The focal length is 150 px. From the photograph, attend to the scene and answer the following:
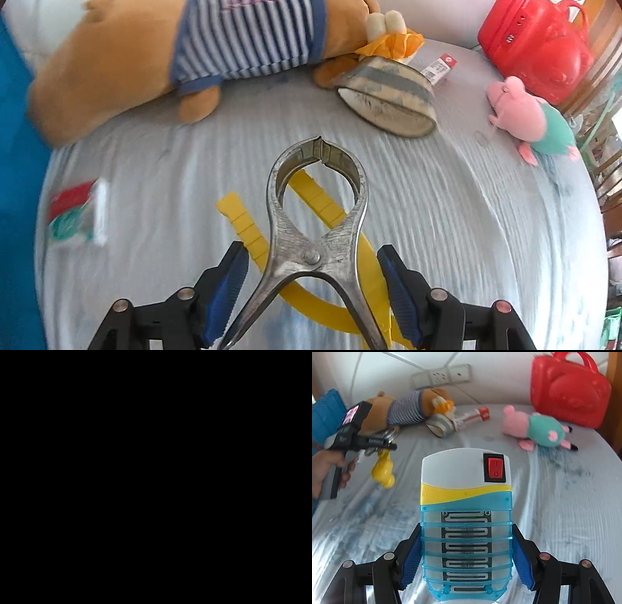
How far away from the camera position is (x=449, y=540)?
0.101m

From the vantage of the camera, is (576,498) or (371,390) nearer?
(576,498)

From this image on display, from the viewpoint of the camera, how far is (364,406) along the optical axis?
23.5 cm

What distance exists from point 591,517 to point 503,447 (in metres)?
0.301

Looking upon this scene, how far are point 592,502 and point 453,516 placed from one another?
0.362 meters

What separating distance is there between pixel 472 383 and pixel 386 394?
432 millimetres

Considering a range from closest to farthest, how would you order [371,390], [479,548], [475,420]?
[479,548], [475,420], [371,390]

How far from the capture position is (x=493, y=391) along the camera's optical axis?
57.5 cm

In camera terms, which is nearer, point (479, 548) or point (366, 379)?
point (479, 548)

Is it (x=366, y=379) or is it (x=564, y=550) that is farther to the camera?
(x=366, y=379)

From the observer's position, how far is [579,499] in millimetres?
287

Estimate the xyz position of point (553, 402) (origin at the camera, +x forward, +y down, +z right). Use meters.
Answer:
(0.416, -0.266, 0.296)

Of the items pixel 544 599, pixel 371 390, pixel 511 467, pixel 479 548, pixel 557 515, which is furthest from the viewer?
pixel 371 390

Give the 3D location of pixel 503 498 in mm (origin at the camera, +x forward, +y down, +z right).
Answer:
(104, 14, 26)

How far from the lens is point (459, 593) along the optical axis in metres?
0.091

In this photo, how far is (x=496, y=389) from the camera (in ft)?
1.855

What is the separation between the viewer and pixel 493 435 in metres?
0.454

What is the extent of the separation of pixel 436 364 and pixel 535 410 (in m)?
0.450

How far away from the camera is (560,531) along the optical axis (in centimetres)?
25.4

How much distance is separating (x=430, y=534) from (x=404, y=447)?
0.448m

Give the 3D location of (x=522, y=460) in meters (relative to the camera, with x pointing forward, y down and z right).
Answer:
(0.377, -0.046, 0.146)

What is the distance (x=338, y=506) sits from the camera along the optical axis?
1.222 feet

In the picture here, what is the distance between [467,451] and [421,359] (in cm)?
63.7
